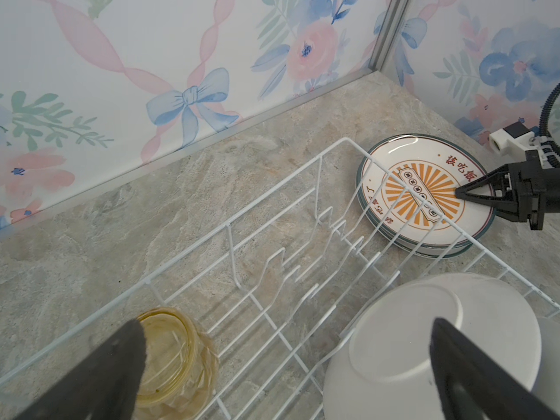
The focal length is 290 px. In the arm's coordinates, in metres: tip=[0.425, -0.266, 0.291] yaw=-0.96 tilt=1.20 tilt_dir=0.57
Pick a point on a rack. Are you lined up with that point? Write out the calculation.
Rack: at (277, 281)
Going straight down, the gripper lands at: (257, 411)
Gap right in the picture ≈ 0.019 m
Gap up in the picture ≈ 0.126 m
Picture right, in the arm's axes = (cos(yaw), sin(yaw)) = (cos(-0.96), sin(-0.96)) = (0.574, -0.819)
Picture up, in the arm's axes = (-sin(yaw), cos(yaw)) = (0.819, 0.574)
Move = gap right × picture right + gap up × picture up = 0.019 × (0.574, -0.819) + 0.126 × (0.819, 0.574) = (0.114, 0.057) m
New position = tip + move = (0.425, -0.266) + (0.114, 0.057) = (0.539, -0.209) m
Distance to move = √(0.114² + 0.057²) = 0.127 m
Lined up (within 0.02 m)? 0.127 ≥ 0.02, so no
